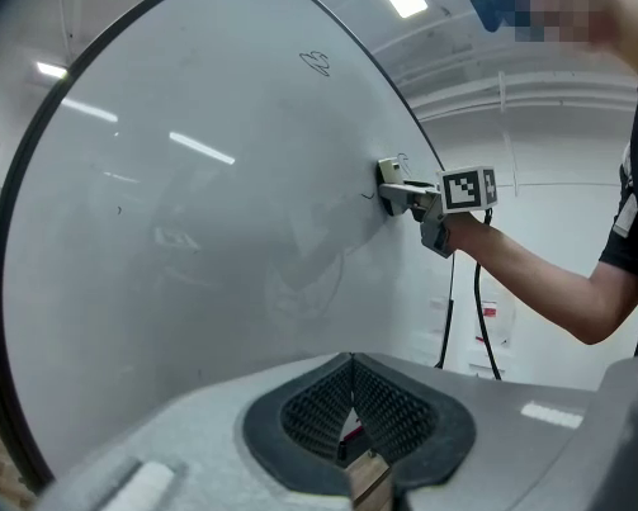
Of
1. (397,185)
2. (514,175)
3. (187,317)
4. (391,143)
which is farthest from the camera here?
(514,175)

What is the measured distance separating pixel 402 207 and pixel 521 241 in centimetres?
154.9

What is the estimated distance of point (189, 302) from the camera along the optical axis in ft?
0.541

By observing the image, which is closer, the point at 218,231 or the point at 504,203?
the point at 218,231

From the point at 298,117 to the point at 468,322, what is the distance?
1.556 meters

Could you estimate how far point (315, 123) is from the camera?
0.256m

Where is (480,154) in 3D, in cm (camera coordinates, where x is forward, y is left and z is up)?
(133.6, -151.6, 102.1)

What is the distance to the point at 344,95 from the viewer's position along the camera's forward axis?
29.3cm

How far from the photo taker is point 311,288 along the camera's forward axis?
25.7cm

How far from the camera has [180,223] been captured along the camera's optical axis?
16.1 centimetres

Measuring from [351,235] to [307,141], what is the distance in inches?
6.22

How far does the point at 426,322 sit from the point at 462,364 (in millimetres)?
998

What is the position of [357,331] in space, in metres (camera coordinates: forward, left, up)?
(0.319, -0.065, -0.135)

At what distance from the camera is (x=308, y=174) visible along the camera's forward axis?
252 millimetres

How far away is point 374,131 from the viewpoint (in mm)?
357

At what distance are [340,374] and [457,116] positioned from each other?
2559 millimetres

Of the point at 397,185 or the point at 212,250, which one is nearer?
the point at 212,250

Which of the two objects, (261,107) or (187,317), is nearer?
(187,317)

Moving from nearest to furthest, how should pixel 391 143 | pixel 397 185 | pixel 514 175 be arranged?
pixel 397 185 < pixel 391 143 < pixel 514 175

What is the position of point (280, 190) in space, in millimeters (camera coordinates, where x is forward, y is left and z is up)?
(227, 47, 78)

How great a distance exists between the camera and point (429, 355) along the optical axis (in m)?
0.617

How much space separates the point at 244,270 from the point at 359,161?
26.9 centimetres

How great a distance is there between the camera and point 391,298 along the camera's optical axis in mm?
397
